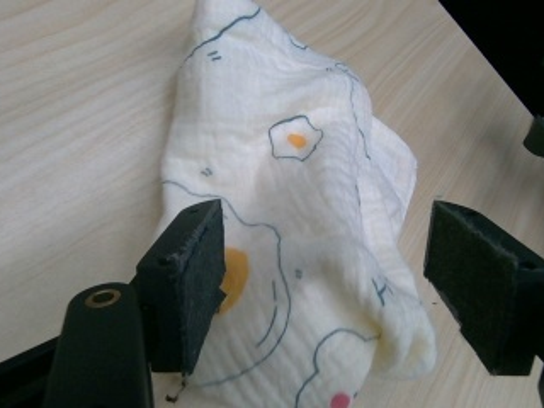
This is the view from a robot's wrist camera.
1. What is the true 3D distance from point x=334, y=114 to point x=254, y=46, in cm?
approx 5.1 centimeters
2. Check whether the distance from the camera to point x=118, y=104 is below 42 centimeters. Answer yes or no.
yes
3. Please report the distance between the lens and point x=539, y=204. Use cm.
It's about 29.6 centimeters away.
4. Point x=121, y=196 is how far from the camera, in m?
The camera is 0.160 meters from point x=121, y=196.
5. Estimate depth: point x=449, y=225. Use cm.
Its depth is about 8.8 centimeters.
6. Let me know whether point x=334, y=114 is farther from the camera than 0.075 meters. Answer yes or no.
yes
